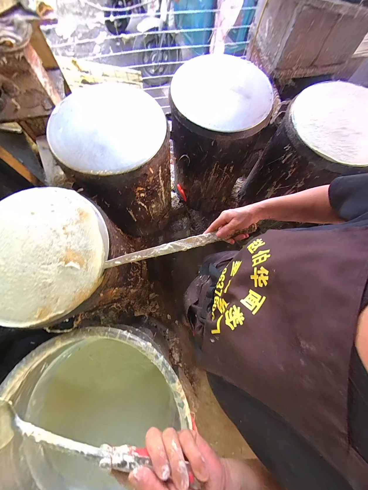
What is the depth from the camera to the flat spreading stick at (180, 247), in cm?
45.3
